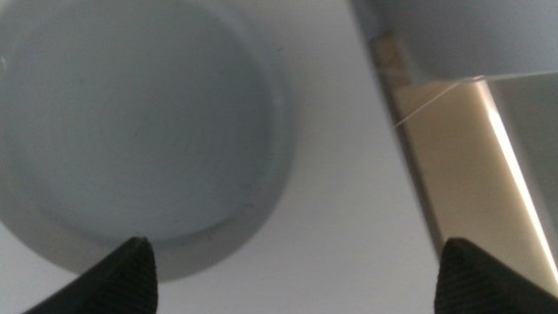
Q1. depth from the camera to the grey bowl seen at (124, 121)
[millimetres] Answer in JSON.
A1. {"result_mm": 267}

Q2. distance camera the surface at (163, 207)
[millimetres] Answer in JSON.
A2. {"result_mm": 273}

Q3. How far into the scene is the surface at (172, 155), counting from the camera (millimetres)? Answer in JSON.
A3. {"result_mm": 271}

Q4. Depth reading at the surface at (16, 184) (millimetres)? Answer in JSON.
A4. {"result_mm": 262}

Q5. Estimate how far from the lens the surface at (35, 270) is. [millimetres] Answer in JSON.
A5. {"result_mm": 271}

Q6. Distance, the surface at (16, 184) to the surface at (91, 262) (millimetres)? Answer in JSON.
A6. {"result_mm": 62}

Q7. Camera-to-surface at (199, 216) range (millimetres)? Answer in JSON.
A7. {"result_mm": 272}

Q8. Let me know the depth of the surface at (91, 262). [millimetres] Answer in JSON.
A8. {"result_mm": 274}

